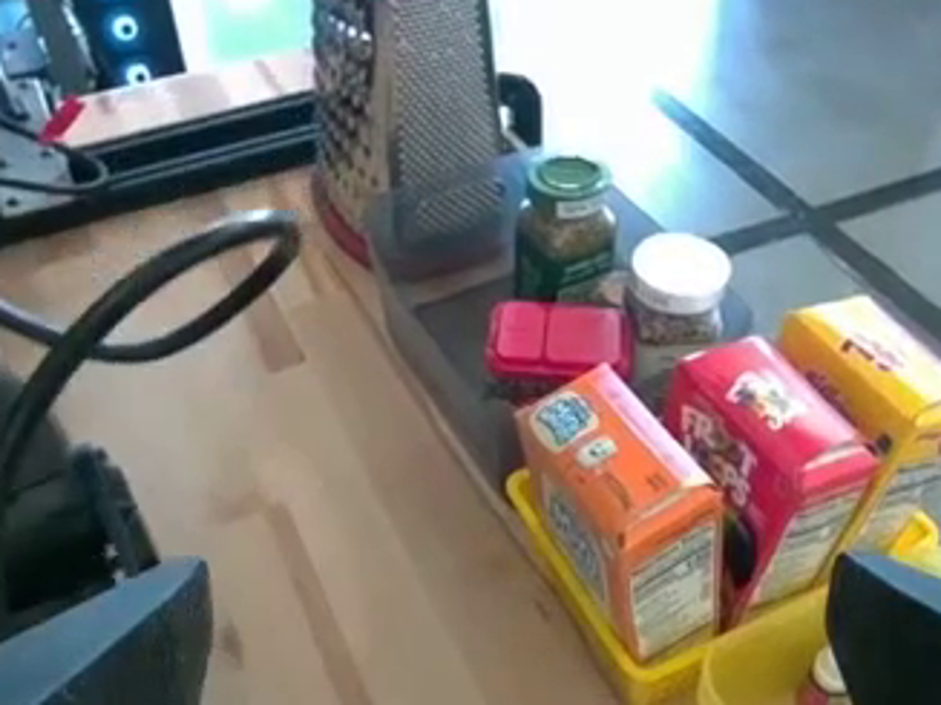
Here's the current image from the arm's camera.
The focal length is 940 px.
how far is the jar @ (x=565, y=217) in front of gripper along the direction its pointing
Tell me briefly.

0.390m more.

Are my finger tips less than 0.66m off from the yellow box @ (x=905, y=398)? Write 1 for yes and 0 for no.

1

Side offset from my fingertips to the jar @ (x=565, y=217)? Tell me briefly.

For the jar @ (x=565, y=217): 0.045m to the right.

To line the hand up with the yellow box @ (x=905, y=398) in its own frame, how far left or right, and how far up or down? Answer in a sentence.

You'd move 0.154m to the right and 0.047m down.

